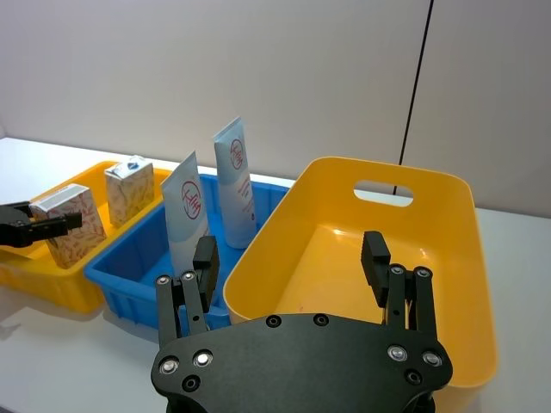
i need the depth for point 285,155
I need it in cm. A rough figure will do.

Looks like 63 cm.

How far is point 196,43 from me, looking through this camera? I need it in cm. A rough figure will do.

About 57 cm.

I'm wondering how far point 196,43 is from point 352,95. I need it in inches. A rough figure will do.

My estimate is 11 in.

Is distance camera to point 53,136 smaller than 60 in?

yes

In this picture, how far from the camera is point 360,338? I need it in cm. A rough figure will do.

It's roughly 11 cm from the lens.

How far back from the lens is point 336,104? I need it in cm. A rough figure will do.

The depth is 55 cm.

